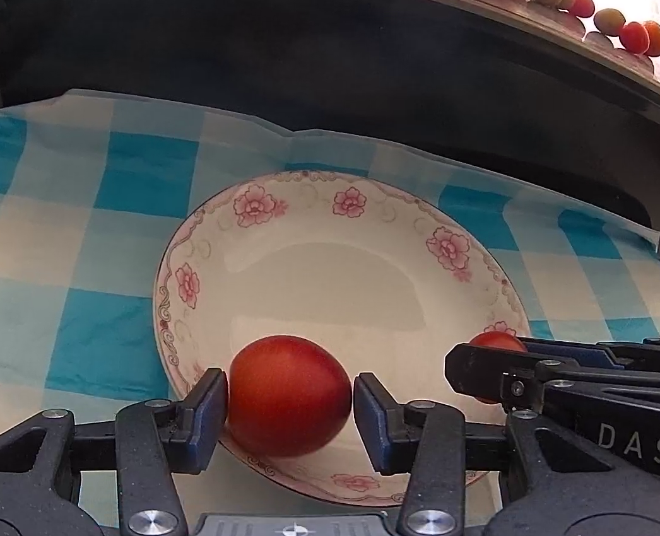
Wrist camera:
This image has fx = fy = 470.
- If I drew a straight line from the surface at [389, 346] to the surface at [67, 162], how long would it be? In cm, please.
- 22 cm
- Depth to the surface at [71, 326], please. In cm, please.
- 20 cm
- What depth does the camera see the surface at [558, 431] at? In cm, please.
- 9 cm
- When you look at this picture and think about how far things are from the camera, which would you say is nearer, the surface at [67, 162] or the surface at [80, 458]?
- the surface at [80, 458]
- Please estimate how far the surface at [71, 326] lies from the surface at [80, 458]. In cm, please.
- 13 cm
- Please report the distance between the lens and the surface at [295, 23]. In cm, please.
- 23 cm
